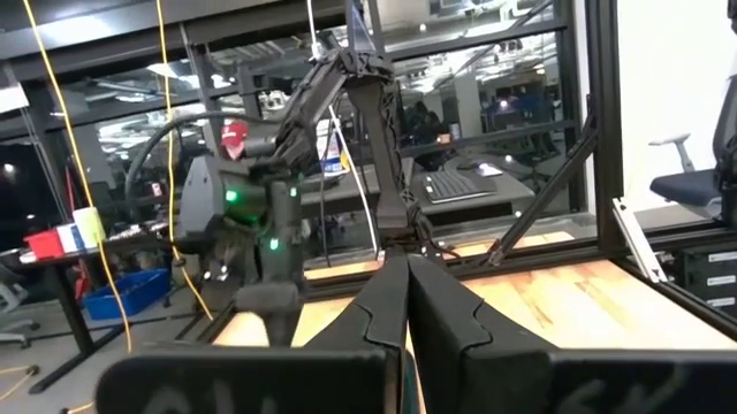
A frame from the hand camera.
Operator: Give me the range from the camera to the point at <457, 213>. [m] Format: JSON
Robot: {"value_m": 0.980}
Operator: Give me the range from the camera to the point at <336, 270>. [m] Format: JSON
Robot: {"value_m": 0.826}
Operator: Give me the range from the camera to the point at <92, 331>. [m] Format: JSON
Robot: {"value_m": 2.691}
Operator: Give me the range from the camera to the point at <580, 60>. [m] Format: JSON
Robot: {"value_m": 2.942}
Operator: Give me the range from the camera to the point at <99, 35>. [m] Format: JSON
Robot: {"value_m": 3.016}
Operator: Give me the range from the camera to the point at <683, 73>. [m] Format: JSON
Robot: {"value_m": 2.392}
